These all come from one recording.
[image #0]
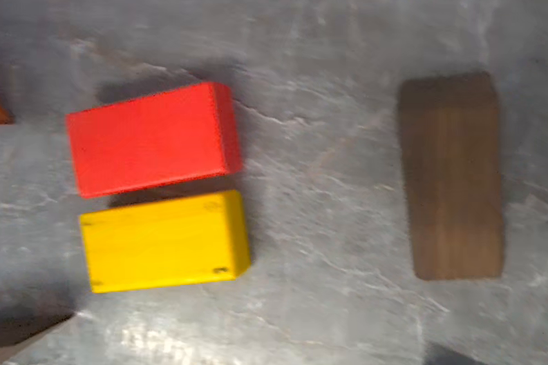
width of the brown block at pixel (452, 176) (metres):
0.029
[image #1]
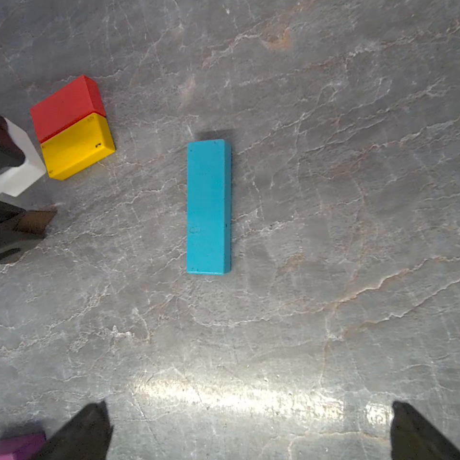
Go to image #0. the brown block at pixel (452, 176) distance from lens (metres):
0.142
